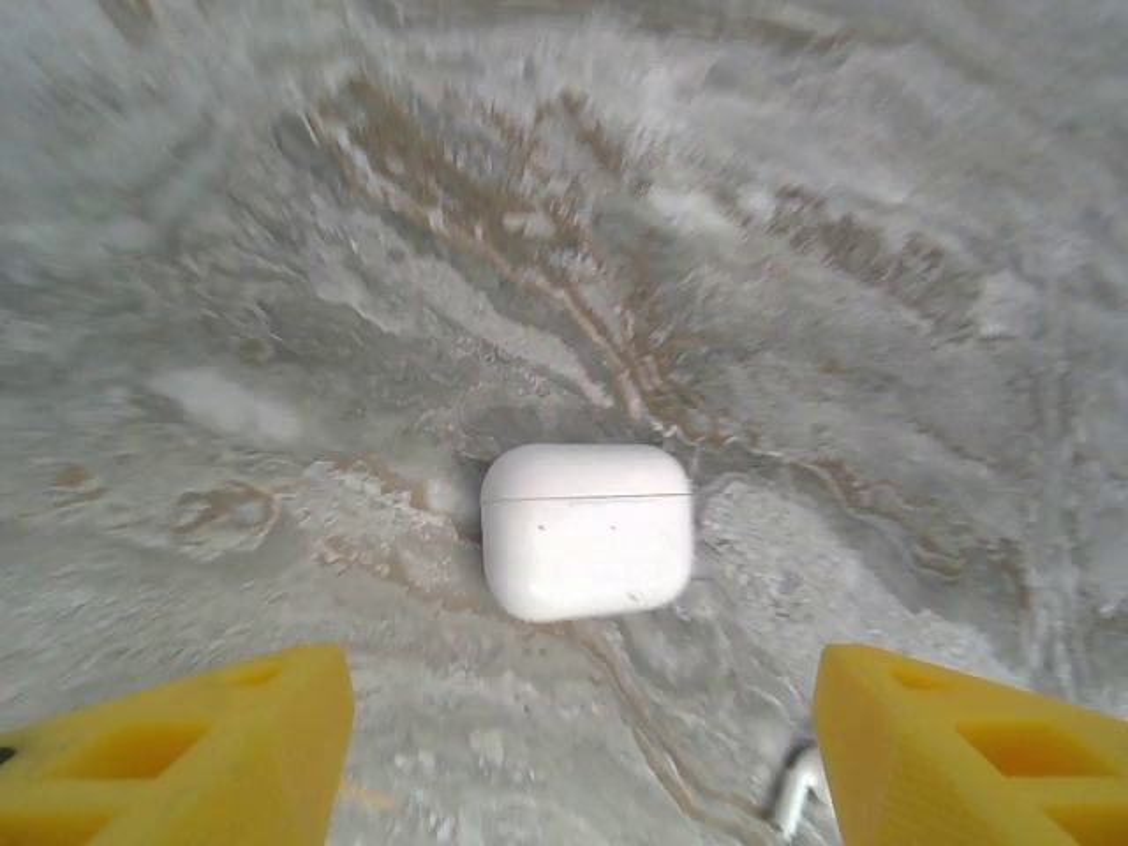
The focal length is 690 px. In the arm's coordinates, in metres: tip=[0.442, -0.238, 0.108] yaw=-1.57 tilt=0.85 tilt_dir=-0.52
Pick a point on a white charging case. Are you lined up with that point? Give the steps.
White charging case: at (586, 520)
Where the gripper would land if lowered straight down: (397, 645)
Error right in the image ≈ 0.040 m
Error up in the image ≈ 0.030 m
Image right, in the arm's axes = (cos(yaw), sin(yaw)) = (cos(-1.57), sin(-1.57)) = (0.001, -1.000)
Image up, in the arm's axes = (-sin(yaw), cos(yaw)) = (1.000, 0.001)
Move = error right × image right + error up × image up = 0.040 × (0.001, -1.000) + 0.030 × (1.000, 0.001) = (0.030, -0.040) m
New position = tip + move = (0.442, -0.238) + (0.030, -0.040) = (0.472, -0.278) m
Distance to move = √(0.030² + (-0.040)²) = 0.050 m
Lined up (within 0.02 m)? 0.050 ≥ 0.02, so no
